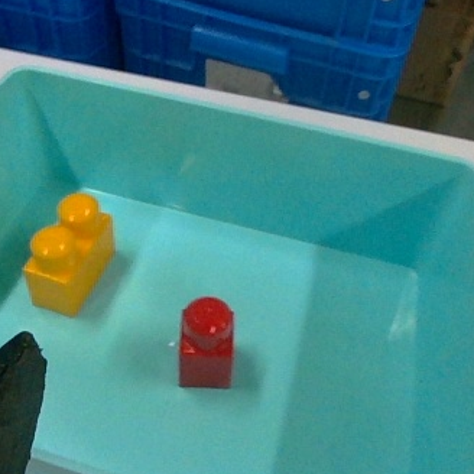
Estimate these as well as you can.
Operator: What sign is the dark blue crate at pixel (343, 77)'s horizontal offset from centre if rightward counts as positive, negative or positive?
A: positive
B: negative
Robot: A
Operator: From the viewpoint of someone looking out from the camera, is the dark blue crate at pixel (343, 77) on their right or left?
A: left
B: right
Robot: B
